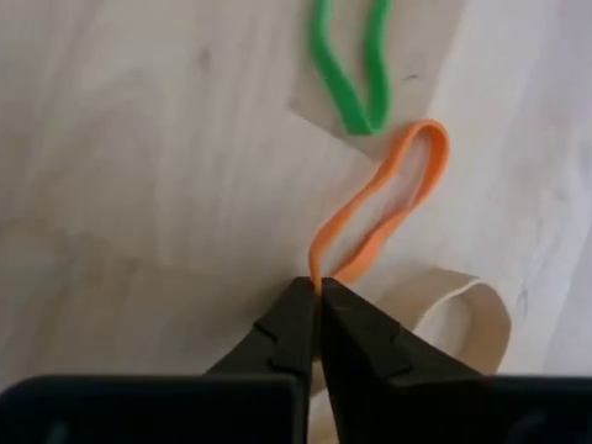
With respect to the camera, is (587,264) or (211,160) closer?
(211,160)

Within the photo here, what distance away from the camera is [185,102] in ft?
0.281

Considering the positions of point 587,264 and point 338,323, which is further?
point 587,264

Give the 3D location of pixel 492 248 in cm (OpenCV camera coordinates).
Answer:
(7.8, 1.1, 16.4)

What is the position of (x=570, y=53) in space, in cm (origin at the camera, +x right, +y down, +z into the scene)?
(11.8, -7.2, 17.8)

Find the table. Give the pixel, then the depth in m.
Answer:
[418, 160], 0.131 m

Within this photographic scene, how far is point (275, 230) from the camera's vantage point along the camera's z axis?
10.3 cm

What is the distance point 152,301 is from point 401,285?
82 mm

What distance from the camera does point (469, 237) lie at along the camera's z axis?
153 millimetres

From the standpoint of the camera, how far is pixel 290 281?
108 mm

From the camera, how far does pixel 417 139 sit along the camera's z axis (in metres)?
0.129

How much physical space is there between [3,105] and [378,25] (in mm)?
93

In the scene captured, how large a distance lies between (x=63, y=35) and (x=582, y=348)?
0.280m

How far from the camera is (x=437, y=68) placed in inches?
5.14

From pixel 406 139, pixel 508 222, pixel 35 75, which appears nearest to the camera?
pixel 35 75

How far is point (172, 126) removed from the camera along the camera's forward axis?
0.278ft

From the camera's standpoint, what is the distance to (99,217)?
0.257 ft

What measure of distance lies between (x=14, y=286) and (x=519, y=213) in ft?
0.586
